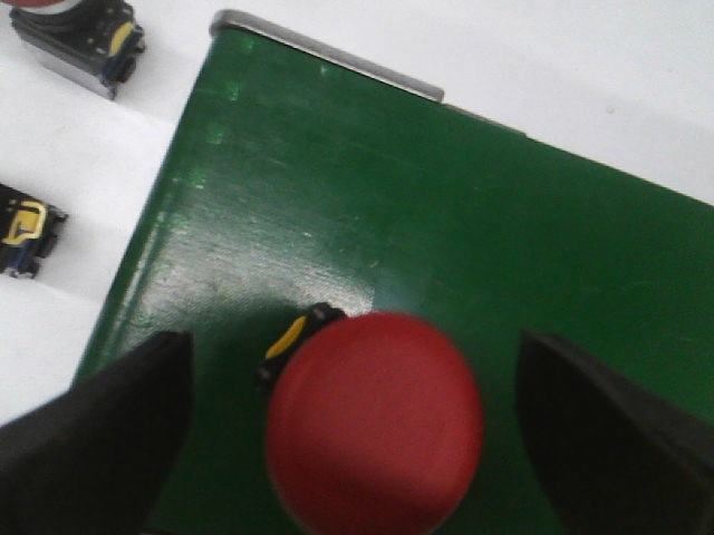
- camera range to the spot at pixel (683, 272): 189 millimeters.
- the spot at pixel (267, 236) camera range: 167 millimeters.
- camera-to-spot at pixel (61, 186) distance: 225 millimeters.
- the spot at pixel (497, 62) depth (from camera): 269 millimeters.
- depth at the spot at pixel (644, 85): 281 millimeters.
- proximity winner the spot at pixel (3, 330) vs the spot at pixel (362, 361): The spot at pixel (362, 361).
